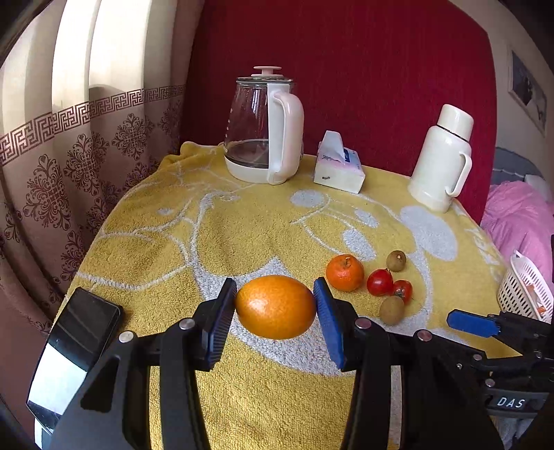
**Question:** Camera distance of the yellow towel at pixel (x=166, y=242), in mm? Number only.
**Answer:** 228

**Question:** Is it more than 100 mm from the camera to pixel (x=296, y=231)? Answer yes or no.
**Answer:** yes

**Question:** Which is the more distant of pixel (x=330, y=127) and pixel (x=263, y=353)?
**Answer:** pixel (x=330, y=127)

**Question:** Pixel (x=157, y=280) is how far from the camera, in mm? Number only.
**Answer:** 187

